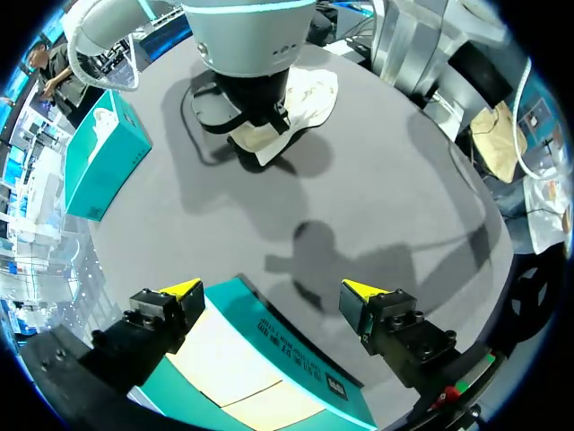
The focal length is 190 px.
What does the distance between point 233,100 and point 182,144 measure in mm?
286

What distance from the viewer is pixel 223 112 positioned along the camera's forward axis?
0.185 metres

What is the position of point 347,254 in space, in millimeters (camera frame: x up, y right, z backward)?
(-69, 117, -315)

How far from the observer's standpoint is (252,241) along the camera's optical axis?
335 mm

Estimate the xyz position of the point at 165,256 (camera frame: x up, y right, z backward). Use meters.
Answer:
(-0.088, -0.247, -0.346)

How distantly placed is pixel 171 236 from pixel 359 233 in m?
0.372

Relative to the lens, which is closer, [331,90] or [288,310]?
[288,310]

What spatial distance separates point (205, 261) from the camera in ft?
1.102

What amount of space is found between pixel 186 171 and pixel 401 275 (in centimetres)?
49.3

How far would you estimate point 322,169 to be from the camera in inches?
13.73

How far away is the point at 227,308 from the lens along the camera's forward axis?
0.674 ft

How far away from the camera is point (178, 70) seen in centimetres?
48.1

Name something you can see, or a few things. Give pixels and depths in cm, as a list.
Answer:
- shoe [300, 100]: 28.7 cm

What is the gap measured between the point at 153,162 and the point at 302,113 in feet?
1.248

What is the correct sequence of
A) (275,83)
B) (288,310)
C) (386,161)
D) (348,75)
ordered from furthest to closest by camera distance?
(348,75) > (386,161) > (288,310) > (275,83)

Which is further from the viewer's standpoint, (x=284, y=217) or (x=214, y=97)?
(x=284, y=217)

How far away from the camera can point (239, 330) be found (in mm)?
180

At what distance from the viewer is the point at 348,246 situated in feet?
1.042
